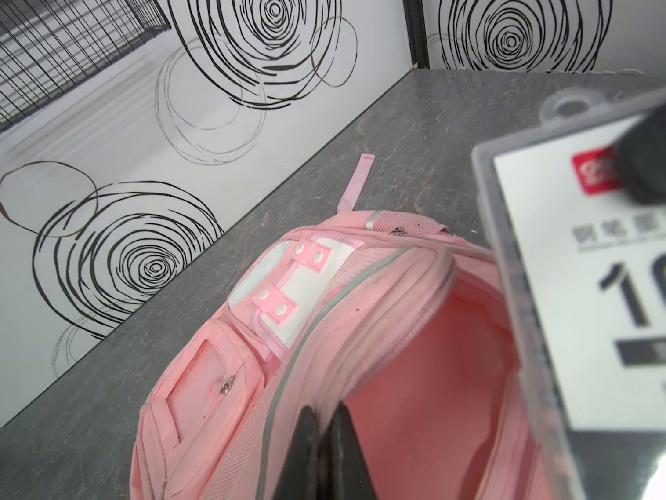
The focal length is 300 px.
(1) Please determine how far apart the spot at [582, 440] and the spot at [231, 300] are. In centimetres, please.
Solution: Roughly 31.0 cm.
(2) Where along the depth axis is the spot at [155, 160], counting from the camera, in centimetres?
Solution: Roughly 51.7 cm.
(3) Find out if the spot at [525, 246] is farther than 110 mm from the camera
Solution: No.
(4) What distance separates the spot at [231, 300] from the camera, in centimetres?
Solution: Roughly 32.6 cm.
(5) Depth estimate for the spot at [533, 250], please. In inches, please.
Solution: Roughly 3.1 in.
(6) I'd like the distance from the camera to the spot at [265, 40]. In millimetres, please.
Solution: Roughly 542 mm.
